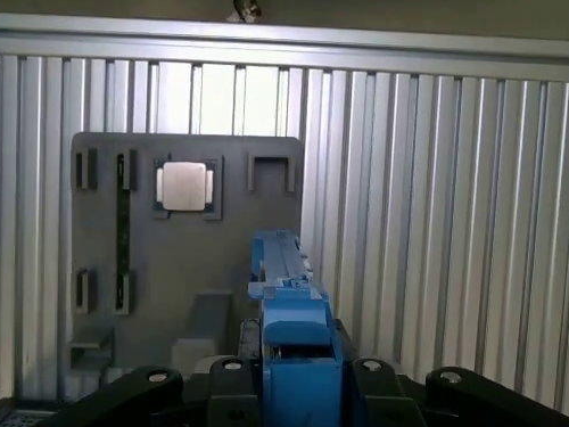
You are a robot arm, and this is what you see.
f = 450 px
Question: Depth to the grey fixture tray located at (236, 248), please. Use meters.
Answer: roughly 0.406 m

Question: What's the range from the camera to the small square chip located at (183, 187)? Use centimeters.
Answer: roughly 38.3 cm

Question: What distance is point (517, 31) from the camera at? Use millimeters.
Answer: roughly 1237 mm

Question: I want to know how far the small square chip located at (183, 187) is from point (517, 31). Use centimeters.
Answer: roughly 121.6 cm

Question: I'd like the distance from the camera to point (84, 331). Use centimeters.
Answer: roughly 39.1 cm

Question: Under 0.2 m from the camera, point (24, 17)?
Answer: no

